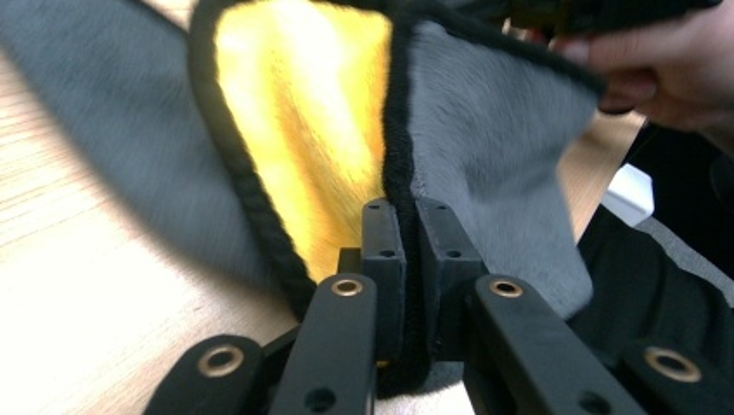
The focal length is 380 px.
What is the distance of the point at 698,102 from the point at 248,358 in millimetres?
244

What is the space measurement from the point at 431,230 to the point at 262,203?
0.235ft

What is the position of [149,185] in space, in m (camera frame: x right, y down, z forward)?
(-0.083, -0.008, 0.142)

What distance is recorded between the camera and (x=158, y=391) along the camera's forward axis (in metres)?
0.050

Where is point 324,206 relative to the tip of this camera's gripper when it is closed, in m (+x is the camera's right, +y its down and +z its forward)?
(-0.026, -0.008, 0.030)

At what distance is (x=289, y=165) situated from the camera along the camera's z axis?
0.151 meters

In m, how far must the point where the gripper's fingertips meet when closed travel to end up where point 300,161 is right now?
0.058

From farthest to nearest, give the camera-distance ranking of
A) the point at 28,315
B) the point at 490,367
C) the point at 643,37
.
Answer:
1. the point at 643,37
2. the point at 28,315
3. the point at 490,367

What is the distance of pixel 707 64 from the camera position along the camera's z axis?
173 mm

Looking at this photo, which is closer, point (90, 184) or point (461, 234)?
point (461, 234)

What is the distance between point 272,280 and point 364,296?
0.238 feet

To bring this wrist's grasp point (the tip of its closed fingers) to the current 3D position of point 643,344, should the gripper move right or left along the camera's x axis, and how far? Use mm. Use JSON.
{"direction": "right", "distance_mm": 33}

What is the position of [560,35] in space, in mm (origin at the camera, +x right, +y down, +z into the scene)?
(99, -89, 192)

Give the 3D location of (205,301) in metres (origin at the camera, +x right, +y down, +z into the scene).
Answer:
(-0.058, 0.034, 0.135)

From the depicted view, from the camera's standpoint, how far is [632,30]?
0.569 ft

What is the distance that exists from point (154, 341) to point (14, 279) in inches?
1.93

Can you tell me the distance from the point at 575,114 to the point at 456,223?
11.8cm

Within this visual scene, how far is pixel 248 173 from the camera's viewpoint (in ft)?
0.462

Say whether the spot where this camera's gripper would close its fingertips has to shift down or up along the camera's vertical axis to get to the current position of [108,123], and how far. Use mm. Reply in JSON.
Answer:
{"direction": "up", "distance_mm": 43}

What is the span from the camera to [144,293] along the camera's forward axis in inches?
5.13

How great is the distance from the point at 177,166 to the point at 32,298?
63 millimetres

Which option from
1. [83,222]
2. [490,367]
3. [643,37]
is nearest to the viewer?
[490,367]

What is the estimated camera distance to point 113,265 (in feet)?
0.435

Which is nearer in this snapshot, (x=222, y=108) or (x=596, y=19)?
(x=222, y=108)

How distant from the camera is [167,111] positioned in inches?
6.46

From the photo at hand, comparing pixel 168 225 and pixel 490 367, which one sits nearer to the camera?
pixel 490 367

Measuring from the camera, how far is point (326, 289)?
7.0 cm
